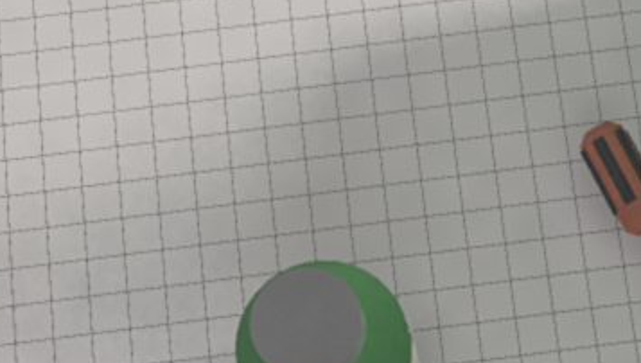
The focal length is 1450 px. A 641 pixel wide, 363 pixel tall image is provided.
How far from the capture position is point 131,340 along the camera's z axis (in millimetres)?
525

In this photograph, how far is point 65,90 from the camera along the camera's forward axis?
55.4 centimetres

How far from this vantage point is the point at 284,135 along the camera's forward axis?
539mm

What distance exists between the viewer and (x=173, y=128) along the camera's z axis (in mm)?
545
